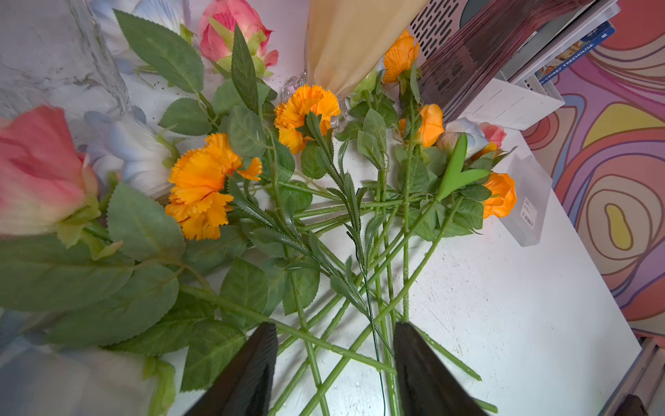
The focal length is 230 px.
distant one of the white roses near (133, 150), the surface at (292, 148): The surface at (292, 148)
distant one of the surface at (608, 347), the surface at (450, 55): The surface at (608, 347)
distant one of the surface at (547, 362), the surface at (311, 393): The surface at (547, 362)
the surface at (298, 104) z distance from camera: 22 cm
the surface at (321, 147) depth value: 23 cm
